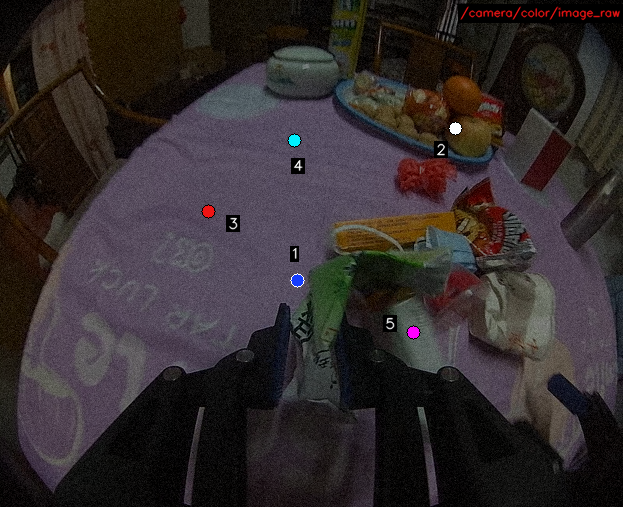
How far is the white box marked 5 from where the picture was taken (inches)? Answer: Approx. 4.3 inches
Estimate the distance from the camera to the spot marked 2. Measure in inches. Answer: Approx. 11.7 inches
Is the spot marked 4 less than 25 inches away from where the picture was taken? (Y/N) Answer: Y
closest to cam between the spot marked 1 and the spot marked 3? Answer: The spot marked 1
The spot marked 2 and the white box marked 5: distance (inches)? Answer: Approx. 13.8 inches
